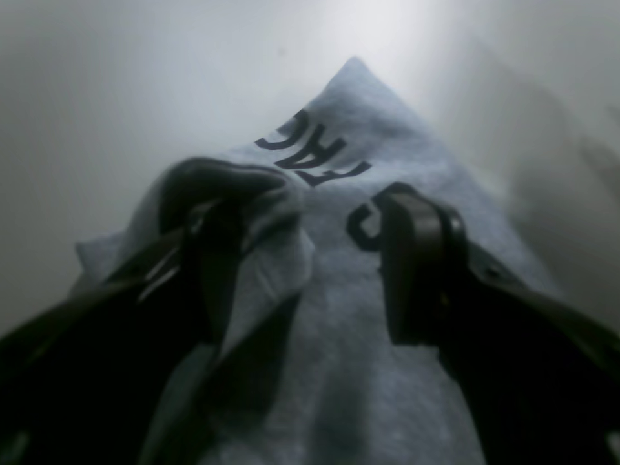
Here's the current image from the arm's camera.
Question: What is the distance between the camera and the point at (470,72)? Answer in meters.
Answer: 0.24 meters from the camera.

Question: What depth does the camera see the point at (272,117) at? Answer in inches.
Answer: 9 inches, roughly.

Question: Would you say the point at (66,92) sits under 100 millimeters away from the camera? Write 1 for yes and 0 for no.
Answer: 0

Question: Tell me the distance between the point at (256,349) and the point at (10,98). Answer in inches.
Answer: I'd say 9 inches.

